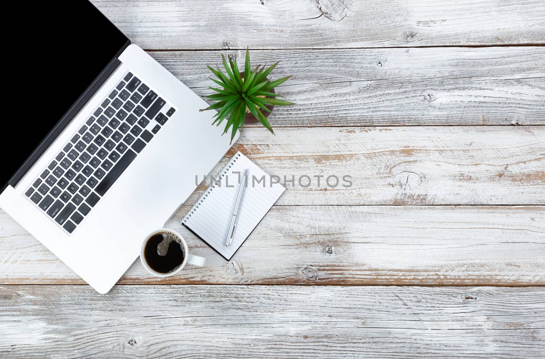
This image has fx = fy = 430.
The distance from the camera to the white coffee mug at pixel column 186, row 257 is 70.2 cm.
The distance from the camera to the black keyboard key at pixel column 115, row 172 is 71.4 cm.
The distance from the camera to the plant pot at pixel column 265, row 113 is 75.7 cm.
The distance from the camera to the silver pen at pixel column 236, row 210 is 75.6 cm.
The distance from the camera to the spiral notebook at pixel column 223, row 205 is 76.6 cm.
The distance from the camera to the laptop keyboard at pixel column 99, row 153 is 71.4 cm.
